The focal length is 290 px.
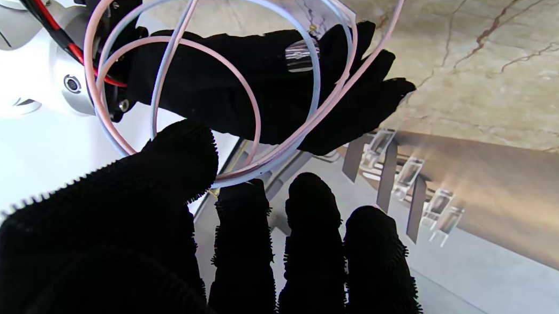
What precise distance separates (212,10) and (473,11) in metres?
0.39

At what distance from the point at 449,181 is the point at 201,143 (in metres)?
0.52

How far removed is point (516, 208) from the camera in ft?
1.40

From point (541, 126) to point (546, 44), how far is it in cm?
14.4

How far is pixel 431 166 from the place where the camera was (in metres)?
0.55

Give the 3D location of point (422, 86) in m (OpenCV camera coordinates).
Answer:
(0.185, -0.093, 0.405)

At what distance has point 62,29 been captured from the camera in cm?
16.3

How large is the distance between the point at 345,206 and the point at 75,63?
576mm

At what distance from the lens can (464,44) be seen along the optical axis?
0.30m

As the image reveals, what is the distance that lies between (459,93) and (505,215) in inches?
7.45

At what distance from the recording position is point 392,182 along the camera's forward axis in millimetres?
592

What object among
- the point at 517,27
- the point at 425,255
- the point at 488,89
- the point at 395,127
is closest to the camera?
the point at 517,27

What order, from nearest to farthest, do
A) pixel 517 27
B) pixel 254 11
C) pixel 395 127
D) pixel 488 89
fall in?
pixel 517 27, pixel 488 89, pixel 254 11, pixel 395 127

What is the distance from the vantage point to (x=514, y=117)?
0.37 metres

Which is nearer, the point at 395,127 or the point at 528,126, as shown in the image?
the point at 528,126

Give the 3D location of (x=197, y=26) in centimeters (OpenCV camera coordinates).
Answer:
(-17.6, -28.0, 61.0)

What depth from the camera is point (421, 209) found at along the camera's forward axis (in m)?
0.52

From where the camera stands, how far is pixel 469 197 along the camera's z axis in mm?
475

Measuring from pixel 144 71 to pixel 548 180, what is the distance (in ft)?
1.64

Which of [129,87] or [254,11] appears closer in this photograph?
[129,87]

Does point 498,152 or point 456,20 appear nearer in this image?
point 456,20

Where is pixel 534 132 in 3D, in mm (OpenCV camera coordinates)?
(301, -29, 379)

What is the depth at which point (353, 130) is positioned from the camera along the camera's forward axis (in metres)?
0.18
